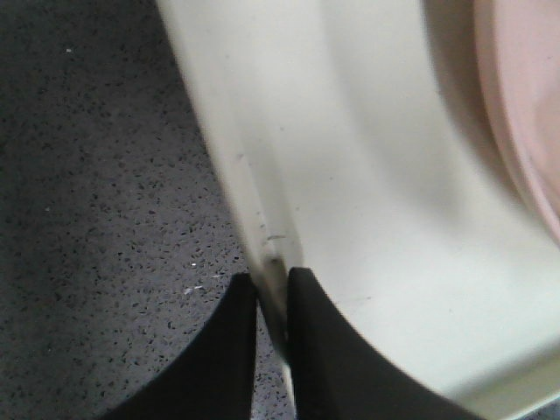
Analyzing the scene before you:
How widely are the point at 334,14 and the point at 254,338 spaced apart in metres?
0.091

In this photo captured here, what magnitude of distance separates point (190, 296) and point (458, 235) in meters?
0.151

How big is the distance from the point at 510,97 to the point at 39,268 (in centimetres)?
22.6

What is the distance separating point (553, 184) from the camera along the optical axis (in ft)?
0.473

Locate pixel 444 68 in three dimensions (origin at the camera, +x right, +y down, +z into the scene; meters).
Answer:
(0.054, -0.038, 0.135)

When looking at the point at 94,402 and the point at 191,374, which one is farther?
the point at 94,402

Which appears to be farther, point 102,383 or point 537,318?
point 102,383

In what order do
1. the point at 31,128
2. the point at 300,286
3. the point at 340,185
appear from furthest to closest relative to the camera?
the point at 31,128
the point at 340,185
the point at 300,286

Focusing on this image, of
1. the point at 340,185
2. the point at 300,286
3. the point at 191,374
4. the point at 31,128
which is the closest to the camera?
the point at 191,374

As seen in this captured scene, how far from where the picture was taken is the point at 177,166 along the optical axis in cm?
24.0

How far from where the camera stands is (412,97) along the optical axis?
5.26 inches

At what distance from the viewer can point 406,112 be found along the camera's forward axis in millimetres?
134

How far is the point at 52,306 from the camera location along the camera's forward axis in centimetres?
22.6

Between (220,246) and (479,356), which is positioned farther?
(220,246)

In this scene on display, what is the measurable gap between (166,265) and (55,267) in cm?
5.7

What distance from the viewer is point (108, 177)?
9.18 inches

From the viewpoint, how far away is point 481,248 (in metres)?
0.147

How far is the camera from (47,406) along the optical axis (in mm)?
225

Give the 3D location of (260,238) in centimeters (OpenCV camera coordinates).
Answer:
(-0.3, 1.4, 13.0)

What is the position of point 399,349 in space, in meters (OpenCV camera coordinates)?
(0.043, 0.053, 0.145)

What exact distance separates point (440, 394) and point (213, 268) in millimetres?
133

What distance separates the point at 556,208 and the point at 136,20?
21.6cm

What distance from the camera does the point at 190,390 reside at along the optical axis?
64 millimetres
